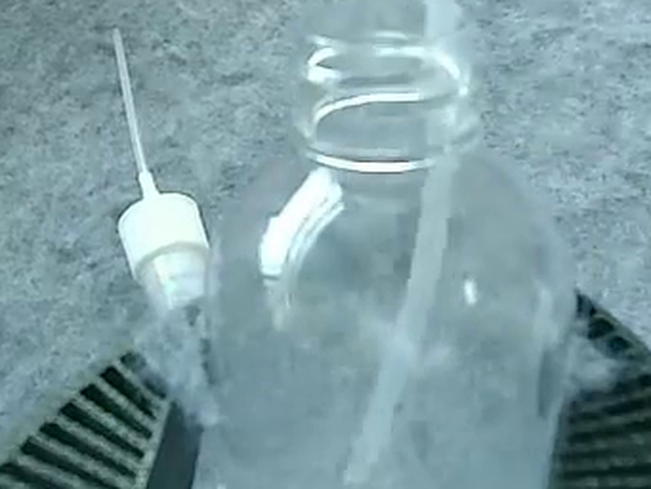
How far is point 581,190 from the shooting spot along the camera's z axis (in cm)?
24.7

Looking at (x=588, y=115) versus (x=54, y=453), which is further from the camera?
(x=588, y=115)

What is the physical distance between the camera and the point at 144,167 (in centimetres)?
26.5

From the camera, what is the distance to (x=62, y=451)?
0.101 metres

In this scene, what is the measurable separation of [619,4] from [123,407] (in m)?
0.243

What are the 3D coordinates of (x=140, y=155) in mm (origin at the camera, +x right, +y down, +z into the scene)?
(-59, -28, 268)

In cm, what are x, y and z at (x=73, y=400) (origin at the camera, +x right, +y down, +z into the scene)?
(-3.2, 2.0, 10.9)

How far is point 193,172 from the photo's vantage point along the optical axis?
10.31 inches

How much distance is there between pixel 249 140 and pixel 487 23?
9.3 cm

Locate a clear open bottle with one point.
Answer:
(380, 361)

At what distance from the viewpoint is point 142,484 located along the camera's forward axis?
0.320 feet

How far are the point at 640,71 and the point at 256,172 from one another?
123 mm

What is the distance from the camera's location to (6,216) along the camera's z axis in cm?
25.7

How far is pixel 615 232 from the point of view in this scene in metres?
0.238

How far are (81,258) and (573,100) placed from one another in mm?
156

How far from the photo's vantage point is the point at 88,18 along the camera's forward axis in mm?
314

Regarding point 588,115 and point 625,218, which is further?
point 588,115

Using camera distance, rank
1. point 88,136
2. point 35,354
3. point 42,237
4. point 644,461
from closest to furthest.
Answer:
point 644,461, point 35,354, point 42,237, point 88,136
